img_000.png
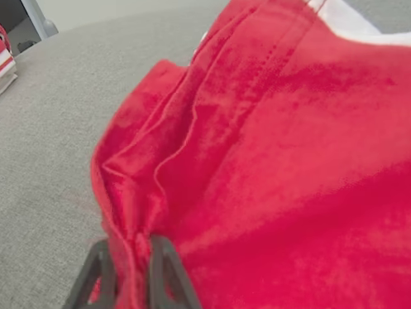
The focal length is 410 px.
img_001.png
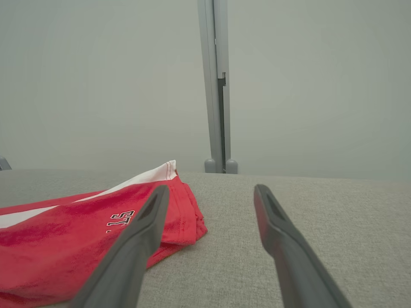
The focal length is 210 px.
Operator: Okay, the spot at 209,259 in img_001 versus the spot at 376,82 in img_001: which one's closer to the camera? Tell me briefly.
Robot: Pretty sure it's the spot at 209,259 in img_001.
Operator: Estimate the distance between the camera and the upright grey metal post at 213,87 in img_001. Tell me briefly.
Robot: Roughly 622 millimeters.
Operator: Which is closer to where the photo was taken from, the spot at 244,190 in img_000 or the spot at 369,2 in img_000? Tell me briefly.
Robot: Looks like the spot at 244,190 in img_000.
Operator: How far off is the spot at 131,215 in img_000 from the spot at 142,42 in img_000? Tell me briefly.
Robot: I get 285 millimeters.
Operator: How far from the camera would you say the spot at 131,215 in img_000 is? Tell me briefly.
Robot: Maybe 104 millimeters.
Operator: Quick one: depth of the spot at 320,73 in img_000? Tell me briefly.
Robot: It's about 146 millimeters away.
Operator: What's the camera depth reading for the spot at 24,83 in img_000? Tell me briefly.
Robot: Roughly 380 millimeters.
